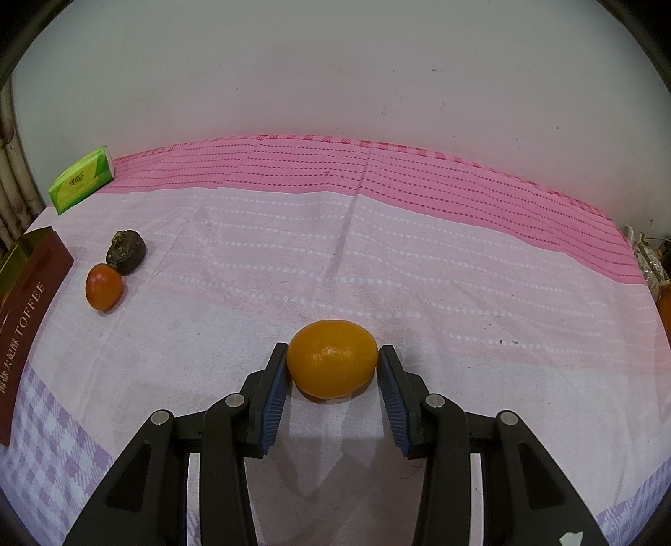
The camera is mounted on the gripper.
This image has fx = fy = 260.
- How long would a straight line from point (144, 177) to the plain white wall located at (335, 76) be?
- ~0.296 meters.
- Which object has the greater depth, point (523, 311) or point (361, 64)?
- Point (361, 64).
- Is point (501, 283) nearer the camera than point (336, 177), or is it the reverse?
- Point (501, 283).
- Need depth of point (144, 177) from the camera.
- ~0.272 meters.
- what's the real distance point (552, 247) to point (523, 311)
- ~0.118 meters.
- How far into the scene is the plain white wall located at (335, 76), counting from the camera?
- ~0.249 meters.
- Is point (454, 258) less than 0.2 meters from the camera? (Y/N)
- Y.
